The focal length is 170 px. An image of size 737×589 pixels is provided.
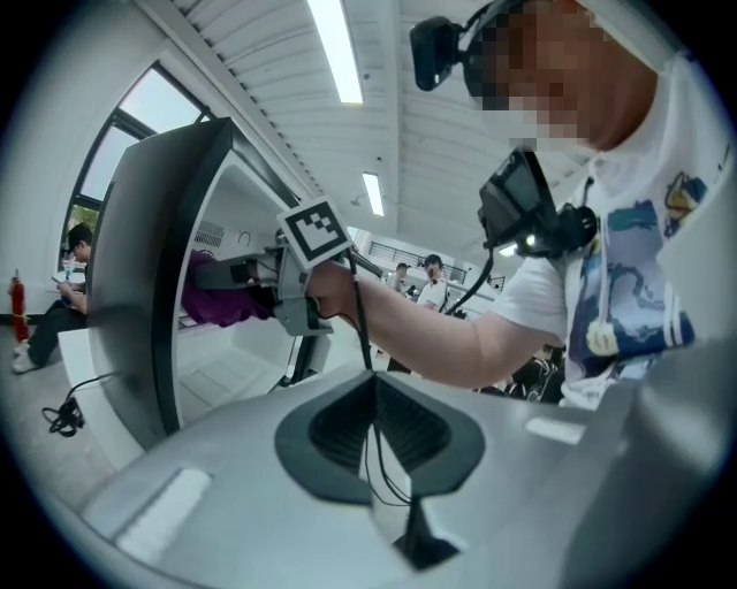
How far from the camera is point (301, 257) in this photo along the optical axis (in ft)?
0.529

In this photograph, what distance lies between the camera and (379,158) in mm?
1956

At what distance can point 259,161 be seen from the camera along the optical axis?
0.444 ft

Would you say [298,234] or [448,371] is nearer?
[298,234]

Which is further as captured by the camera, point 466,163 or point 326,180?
point 326,180

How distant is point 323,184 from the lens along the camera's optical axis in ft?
10.140

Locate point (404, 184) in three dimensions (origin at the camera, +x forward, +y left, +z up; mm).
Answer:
(2361, -507, 1574)

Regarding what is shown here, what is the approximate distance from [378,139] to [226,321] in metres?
2.308

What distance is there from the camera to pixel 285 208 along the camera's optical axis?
219 mm

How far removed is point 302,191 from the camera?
10.339ft

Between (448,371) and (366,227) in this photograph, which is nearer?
(448,371)

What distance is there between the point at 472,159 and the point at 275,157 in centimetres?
274.6

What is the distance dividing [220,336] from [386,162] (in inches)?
99.12

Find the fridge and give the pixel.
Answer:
(138, 288)

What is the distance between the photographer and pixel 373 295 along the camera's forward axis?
22.5 cm

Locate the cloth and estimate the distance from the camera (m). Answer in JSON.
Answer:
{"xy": [219, 305], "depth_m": 0.154}

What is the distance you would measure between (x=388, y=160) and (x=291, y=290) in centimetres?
246.3

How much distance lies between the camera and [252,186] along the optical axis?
0.501 ft

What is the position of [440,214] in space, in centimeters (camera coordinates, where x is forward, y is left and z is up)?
(282.0, -122.8, 132.1)
